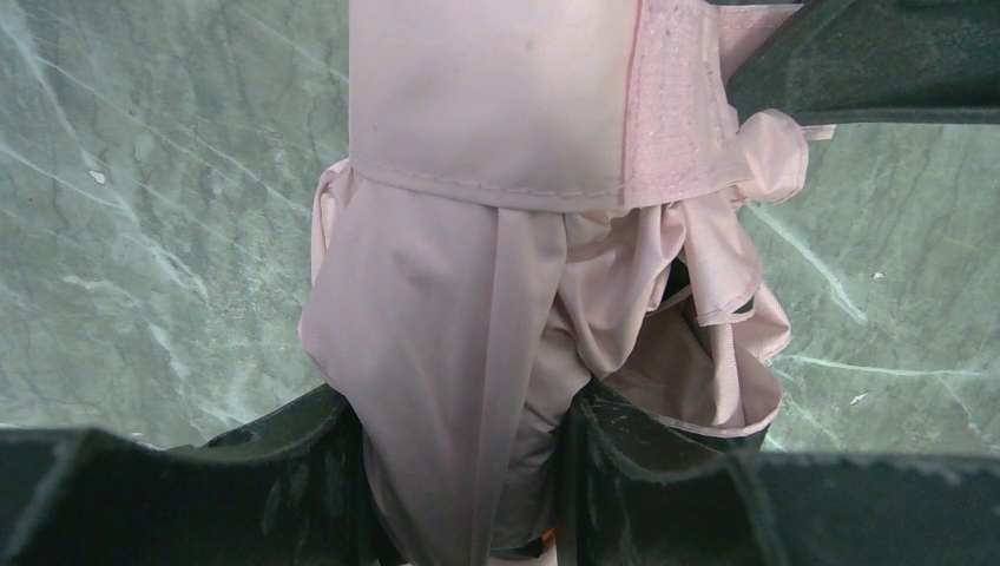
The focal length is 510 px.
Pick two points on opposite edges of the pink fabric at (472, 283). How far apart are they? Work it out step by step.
Actual size: about 8.0 cm
Opposite edges: (314, 283), (762, 283)
Size in the image = 762 - 314 = 448 px
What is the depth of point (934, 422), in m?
0.181
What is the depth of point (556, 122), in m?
0.071
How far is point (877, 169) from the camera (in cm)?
14.3
